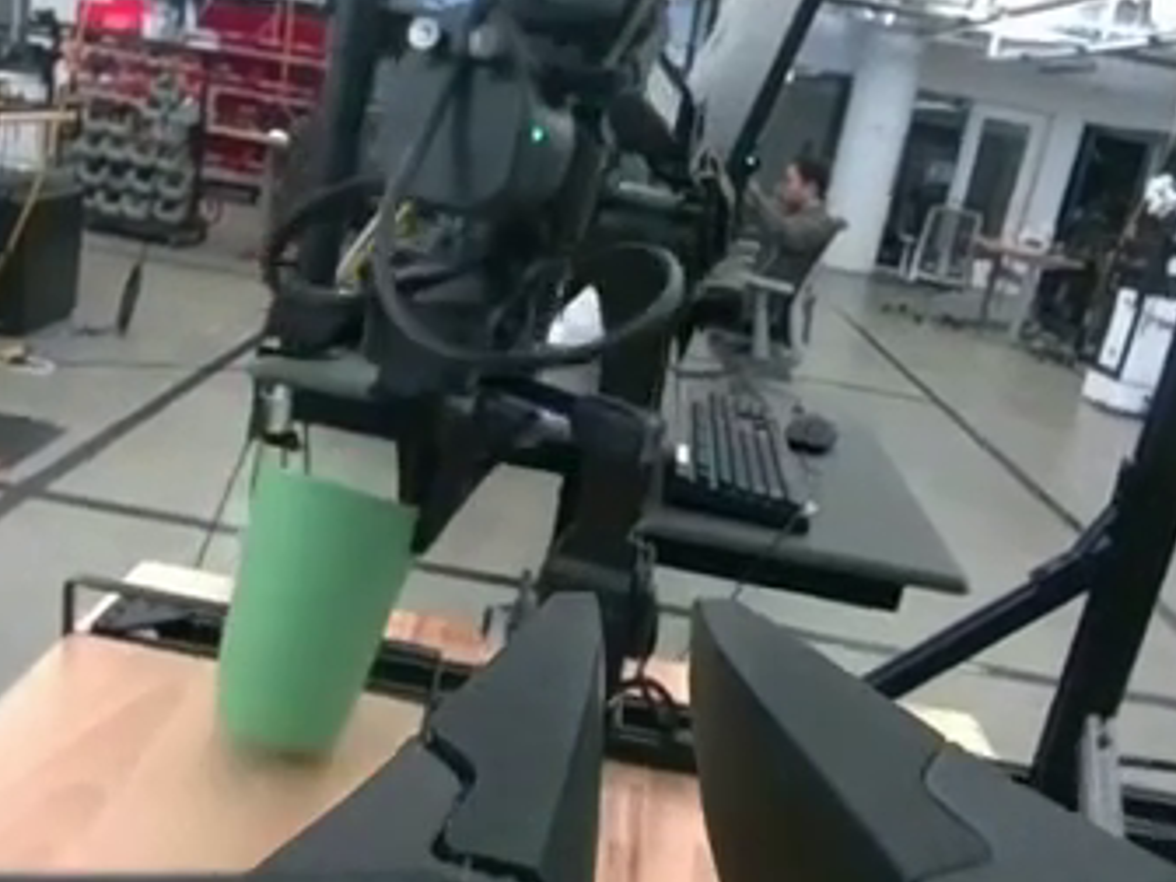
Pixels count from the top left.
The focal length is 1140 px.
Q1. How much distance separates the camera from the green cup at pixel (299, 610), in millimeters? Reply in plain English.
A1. The green cup at pixel (299, 610) lies at roughly 517 millimeters from the camera.

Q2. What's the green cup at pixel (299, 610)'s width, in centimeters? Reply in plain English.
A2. The real-world width of the green cup at pixel (299, 610) is close to 7.1 centimeters.

